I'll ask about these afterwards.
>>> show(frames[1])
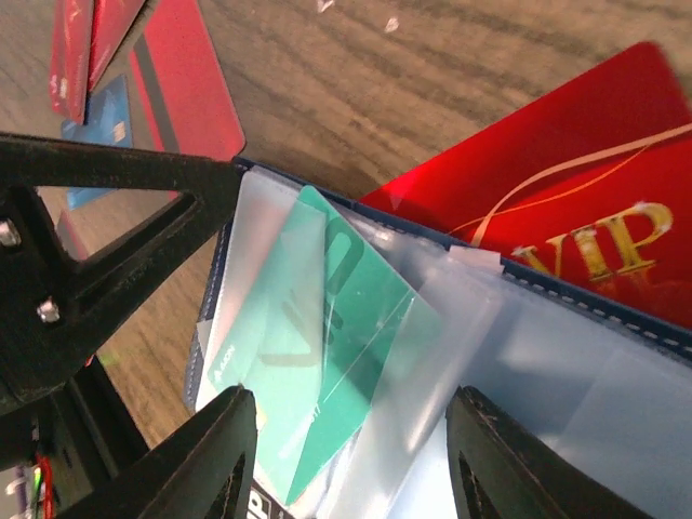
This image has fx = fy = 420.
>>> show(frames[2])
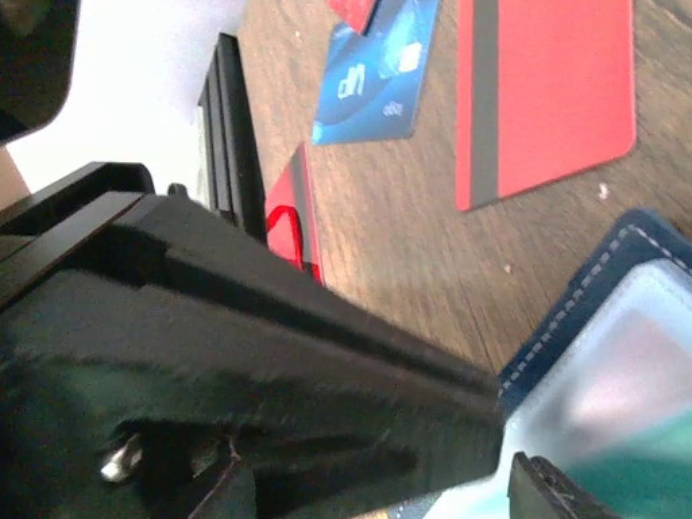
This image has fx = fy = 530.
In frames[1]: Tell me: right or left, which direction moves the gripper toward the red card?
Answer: right
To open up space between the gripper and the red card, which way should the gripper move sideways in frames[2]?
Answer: left
